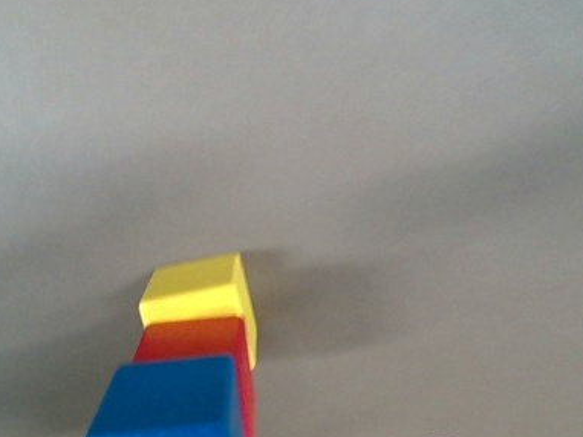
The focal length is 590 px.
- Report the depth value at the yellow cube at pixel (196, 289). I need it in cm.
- The yellow cube at pixel (196, 289) is at a depth of 28.9 centimetres.
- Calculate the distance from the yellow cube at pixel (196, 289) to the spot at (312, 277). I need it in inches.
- A straight line from the yellow cube at pixel (196, 289) to the spot at (312, 277) would be 3.0 inches long.
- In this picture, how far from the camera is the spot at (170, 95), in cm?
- The spot at (170, 95) lies at roughly 30.7 centimetres from the camera.
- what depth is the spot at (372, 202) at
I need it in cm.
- From the lens, the spot at (372, 202) is about 32.8 centimetres away.
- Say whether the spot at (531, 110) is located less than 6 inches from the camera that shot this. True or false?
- false
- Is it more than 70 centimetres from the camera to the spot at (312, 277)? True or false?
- false
